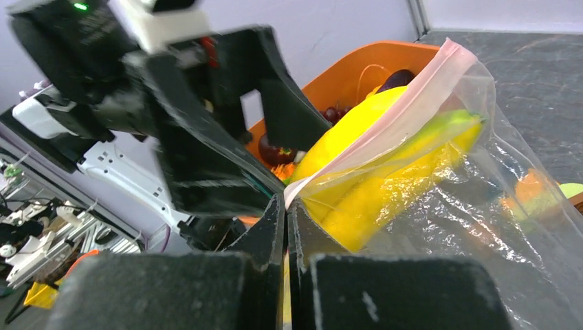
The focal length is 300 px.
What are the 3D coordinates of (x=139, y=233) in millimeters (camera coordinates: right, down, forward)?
(-412, 185, 812)

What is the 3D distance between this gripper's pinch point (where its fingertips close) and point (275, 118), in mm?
115

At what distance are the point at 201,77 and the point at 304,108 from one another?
80 mm

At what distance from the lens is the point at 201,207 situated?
0.190m

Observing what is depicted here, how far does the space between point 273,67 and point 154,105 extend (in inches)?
3.99

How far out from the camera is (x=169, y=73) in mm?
157

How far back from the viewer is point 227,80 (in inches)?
8.69

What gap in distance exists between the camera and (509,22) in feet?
2.142

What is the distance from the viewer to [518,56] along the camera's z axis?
0.578 meters

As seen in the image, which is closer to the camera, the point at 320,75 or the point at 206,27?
the point at 206,27

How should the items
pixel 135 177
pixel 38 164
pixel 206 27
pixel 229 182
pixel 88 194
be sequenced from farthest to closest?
1. pixel 88 194
2. pixel 38 164
3. pixel 135 177
4. pixel 206 27
5. pixel 229 182

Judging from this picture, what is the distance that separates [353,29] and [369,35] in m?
0.056

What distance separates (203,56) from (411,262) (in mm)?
204

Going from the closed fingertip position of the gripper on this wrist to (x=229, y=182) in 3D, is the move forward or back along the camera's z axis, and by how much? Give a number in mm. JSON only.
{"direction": "forward", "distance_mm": 29}

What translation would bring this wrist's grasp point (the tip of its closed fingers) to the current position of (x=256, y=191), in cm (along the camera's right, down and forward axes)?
(-1.8, -0.2, 2.5)

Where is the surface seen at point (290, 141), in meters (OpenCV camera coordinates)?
(0.000, -0.021, 0.252)

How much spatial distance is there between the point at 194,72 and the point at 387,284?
0.205 meters

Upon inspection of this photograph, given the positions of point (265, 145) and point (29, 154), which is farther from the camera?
point (29, 154)

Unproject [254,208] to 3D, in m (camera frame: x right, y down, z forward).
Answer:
(-0.021, 0.026, 0.179)

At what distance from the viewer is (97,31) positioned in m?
0.203

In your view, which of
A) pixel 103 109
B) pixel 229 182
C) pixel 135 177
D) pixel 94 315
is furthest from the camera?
pixel 135 177

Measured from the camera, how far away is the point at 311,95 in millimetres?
591

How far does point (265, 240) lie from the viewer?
0.287 feet

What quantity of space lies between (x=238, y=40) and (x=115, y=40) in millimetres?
88

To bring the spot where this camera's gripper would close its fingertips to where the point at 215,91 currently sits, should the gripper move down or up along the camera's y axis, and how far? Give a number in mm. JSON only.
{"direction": "up", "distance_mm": 71}

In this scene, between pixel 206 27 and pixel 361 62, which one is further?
pixel 361 62

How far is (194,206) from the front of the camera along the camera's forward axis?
0.190m
